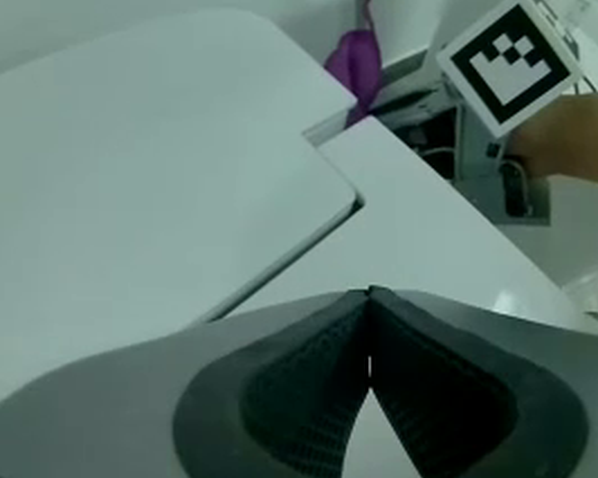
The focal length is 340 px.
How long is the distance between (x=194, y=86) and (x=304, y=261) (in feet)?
0.398

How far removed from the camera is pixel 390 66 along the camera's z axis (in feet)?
2.928

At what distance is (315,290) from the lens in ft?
0.513

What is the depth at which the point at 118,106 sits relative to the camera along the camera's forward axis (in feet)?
0.566

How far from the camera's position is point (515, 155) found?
198 millimetres

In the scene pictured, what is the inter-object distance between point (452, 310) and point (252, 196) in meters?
0.106

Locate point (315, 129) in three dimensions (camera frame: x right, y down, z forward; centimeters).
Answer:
(0.9, -6.3, 19.0)

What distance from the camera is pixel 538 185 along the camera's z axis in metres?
0.208

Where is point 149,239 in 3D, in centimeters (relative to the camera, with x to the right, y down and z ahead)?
(-6.6, 0.2, 15.2)

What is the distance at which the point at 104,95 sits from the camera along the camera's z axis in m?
0.174

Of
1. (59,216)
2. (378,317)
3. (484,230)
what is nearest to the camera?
(378,317)

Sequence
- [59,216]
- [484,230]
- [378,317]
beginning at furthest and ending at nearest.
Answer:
[484,230] → [59,216] → [378,317]

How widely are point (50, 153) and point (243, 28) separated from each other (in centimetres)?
15.3

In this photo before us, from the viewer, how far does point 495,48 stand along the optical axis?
143 mm

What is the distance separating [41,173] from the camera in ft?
0.497

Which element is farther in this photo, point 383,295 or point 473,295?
point 473,295

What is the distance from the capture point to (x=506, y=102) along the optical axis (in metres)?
0.156

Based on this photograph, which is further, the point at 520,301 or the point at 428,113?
the point at 428,113

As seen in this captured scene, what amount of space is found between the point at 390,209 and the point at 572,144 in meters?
0.139

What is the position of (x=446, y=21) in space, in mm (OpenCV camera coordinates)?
(215, -312, 395)

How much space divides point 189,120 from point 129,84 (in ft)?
0.155

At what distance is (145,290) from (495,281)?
0.167 m
